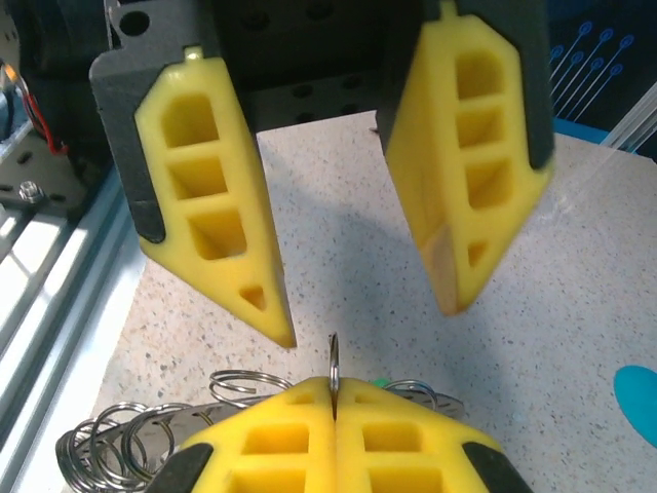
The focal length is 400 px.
estimated depth of the point at (434, 340) = 0.316 meters
proximity winner the point at (376, 410) vs the point at (388, 210) = the point at (376, 410)
the point at (174, 16) distance from viewpoint = 0.081 meters
relative depth the point at (387, 321) wrt the point at (188, 425) = 0.094 meters
range the point at (547, 168) to the point at (174, 16) = 0.085 meters
